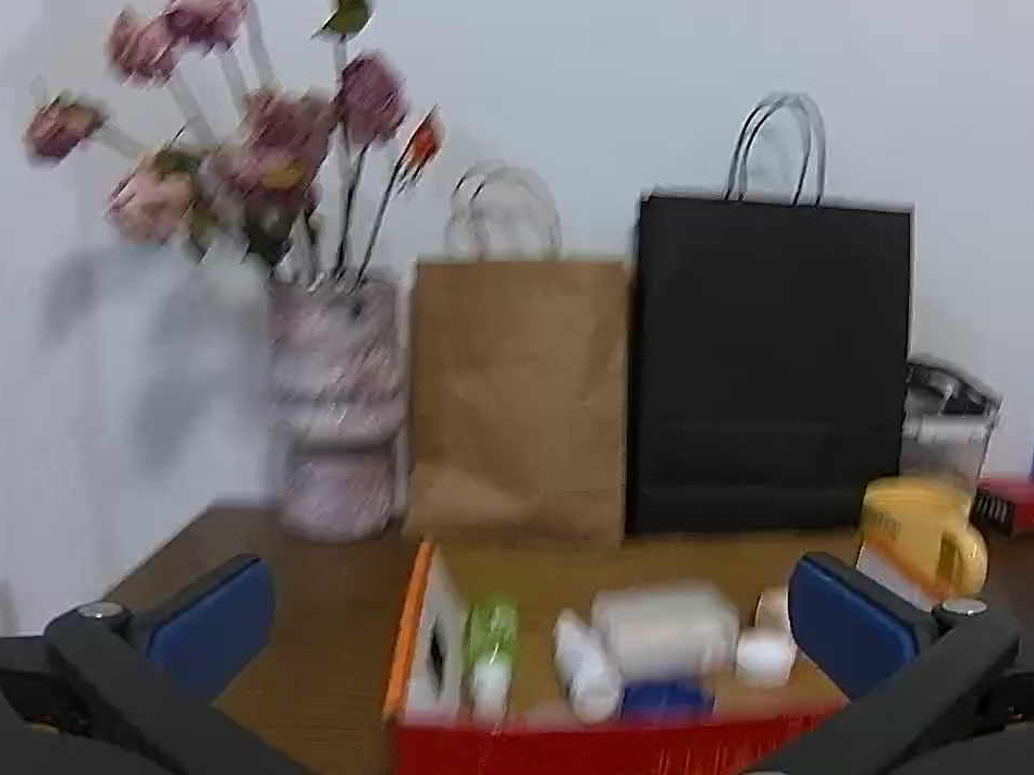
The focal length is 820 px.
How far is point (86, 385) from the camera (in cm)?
84.6
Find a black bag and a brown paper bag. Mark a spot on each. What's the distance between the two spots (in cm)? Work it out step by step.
Black bag: pixel (770, 315), depth ~ 70.9 cm
Brown paper bag: pixel (516, 344), depth ~ 76.7 cm
Offset across the image ~ 23.0 cm
Depth offset = 76.7 - 70.9 = 5.8 cm
Total distance = sqrt(offset across the image**2 + depth offset**2) = sqrt(23.0**2 + 5.8**2) = 23.7 cm
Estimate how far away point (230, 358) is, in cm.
83.8
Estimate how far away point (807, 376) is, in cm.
71.1
